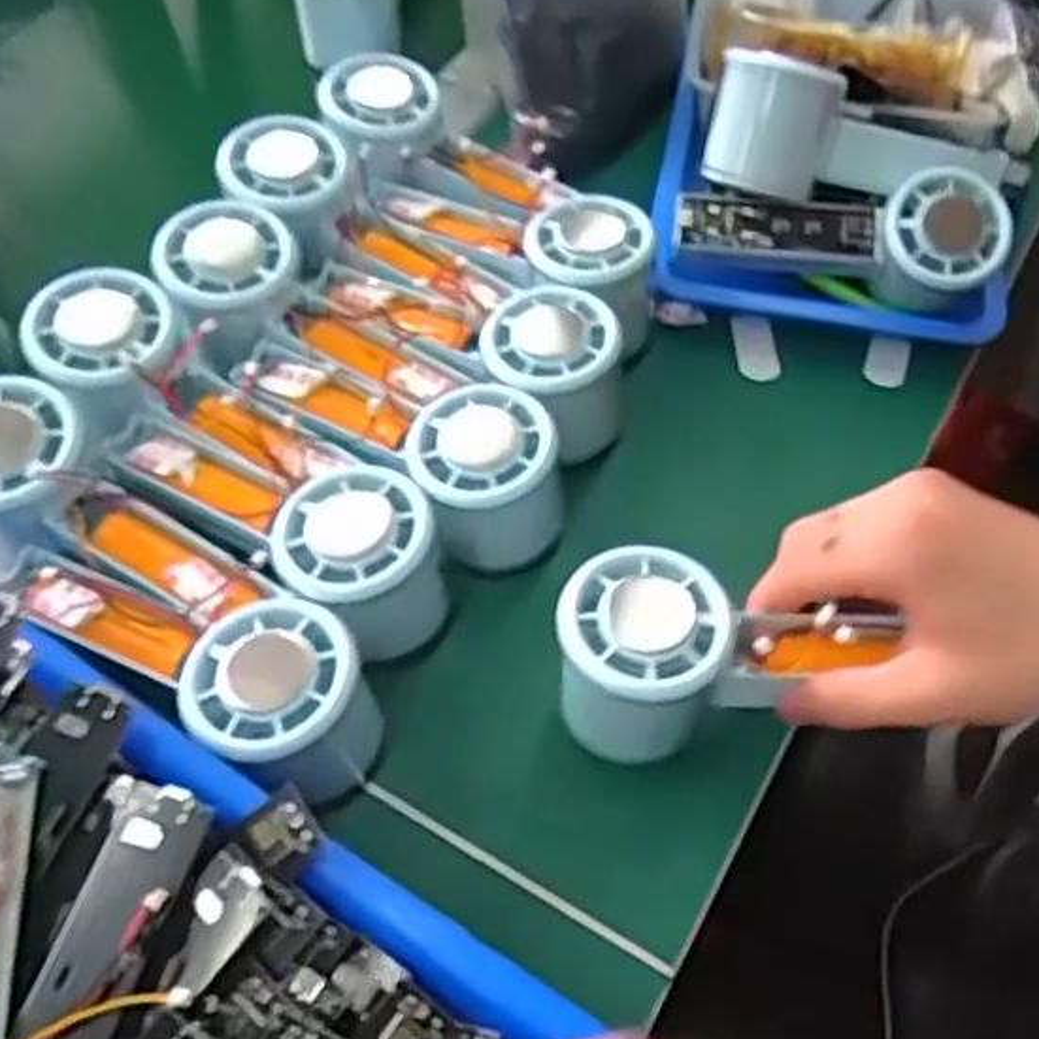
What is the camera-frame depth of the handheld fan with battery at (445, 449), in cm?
43.5
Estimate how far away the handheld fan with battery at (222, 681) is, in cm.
38.5
